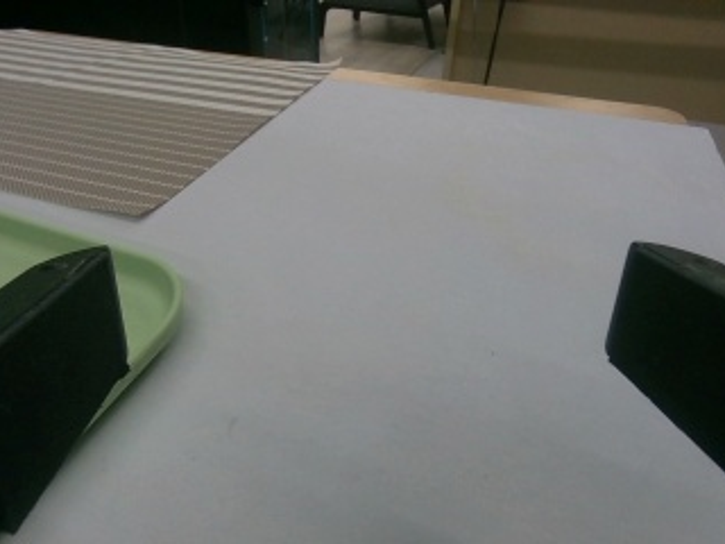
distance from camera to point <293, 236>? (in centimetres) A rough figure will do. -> 24 centimetres from the camera.
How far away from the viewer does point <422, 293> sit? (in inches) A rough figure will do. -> Looks like 8 inches.
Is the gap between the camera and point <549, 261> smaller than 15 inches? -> Yes
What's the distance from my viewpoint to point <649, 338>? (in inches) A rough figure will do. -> 3 inches or so.
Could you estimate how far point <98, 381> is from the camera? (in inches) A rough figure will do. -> Roughly 3 inches from the viewpoint.
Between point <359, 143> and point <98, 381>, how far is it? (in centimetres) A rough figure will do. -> It comes to 27 centimetres.
